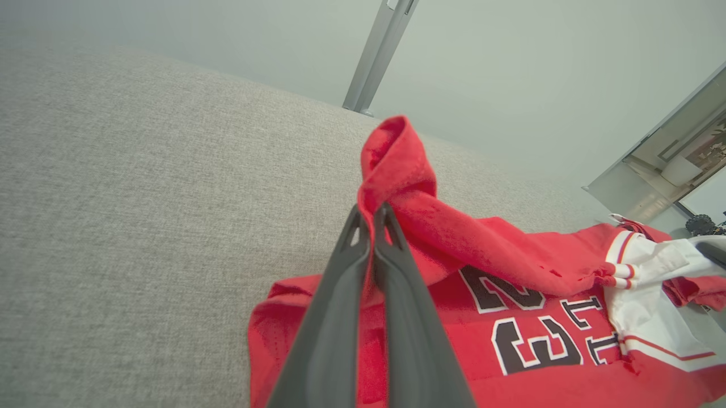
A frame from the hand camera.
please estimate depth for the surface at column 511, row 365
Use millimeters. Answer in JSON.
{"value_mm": 164}
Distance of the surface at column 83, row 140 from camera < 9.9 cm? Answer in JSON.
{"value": false}
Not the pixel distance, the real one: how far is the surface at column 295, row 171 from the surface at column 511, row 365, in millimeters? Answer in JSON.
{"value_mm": 190}
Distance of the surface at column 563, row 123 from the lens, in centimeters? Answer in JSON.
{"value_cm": 78.0}
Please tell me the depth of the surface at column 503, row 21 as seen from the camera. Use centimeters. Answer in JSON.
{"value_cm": 57.4}
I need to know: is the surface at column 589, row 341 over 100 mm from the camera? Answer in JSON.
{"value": true}
